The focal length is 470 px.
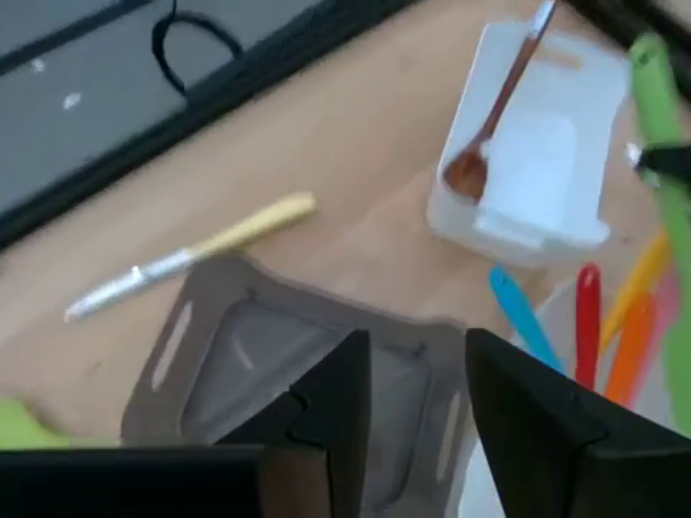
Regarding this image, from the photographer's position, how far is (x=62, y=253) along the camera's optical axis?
1.285ft

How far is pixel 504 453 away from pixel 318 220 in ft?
1.131

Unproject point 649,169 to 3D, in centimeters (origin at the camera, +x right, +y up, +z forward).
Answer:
(15.5, 4.6, 22.7)

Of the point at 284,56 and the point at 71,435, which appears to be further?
the point at 284,56

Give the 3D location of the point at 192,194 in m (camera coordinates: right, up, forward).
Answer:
(-0.133, 0.056, 0.416)

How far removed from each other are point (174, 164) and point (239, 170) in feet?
0.187

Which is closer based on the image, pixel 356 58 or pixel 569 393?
pixel 569 393

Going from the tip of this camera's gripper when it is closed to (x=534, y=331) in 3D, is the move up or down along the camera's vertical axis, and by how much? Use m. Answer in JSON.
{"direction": "down", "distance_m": 0.029}

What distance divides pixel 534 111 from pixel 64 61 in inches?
59.61

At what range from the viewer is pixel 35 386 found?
35.7 centimetres

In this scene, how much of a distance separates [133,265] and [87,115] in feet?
4.055

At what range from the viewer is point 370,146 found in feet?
1.459

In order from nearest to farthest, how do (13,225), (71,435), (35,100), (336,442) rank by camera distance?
1. (336,442)
2. (71,435)
3. (13,225)
4. (35,100)

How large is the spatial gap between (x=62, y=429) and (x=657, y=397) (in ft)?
1.492

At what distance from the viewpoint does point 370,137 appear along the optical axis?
0.448 m

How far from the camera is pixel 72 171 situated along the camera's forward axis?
39.9 centimetres

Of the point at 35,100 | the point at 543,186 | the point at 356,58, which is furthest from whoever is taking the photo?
the point at 35,100

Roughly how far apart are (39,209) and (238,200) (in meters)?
0.155

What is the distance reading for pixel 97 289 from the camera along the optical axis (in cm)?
38.3

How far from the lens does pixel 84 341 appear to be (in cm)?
37.0

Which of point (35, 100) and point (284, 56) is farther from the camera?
point (35, 100)

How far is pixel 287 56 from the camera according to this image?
1.490 ft

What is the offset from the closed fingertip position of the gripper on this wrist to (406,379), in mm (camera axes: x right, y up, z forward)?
(33, -75, 259)

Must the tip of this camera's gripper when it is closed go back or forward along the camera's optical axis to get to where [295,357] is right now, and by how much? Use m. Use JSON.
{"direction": "forward", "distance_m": 0.263}

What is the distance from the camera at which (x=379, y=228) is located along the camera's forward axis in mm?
416

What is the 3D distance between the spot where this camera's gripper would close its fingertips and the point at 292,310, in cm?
27.6

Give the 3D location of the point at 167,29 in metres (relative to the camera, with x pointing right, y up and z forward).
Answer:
(-0.472, 0.613, 1.269)
